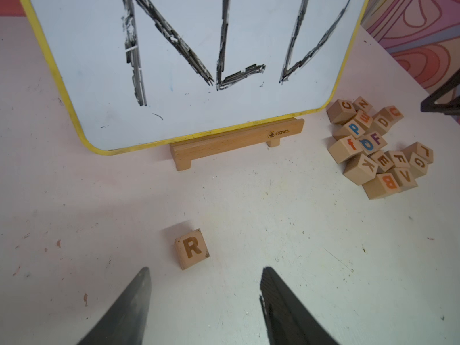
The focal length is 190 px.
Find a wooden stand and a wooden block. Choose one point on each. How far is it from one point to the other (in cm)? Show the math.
Wooden stand: pixel (192, 149), depth: about 22.0 cm
Wooden block: pixel (190, 246), depth: about 20.2 cm
Gap in the image plane: about 9.7 cm
Depth gap = 22.0 - 20.2 = 1.8 cm
Total distance = sqrt(gap in the image plane^2 + depth gap^2) = sqrt(9.7^2 + 1.8^2) = 9.9 cm
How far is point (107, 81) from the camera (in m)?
0.171
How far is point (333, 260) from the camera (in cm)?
25.1
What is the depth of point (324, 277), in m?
0.240
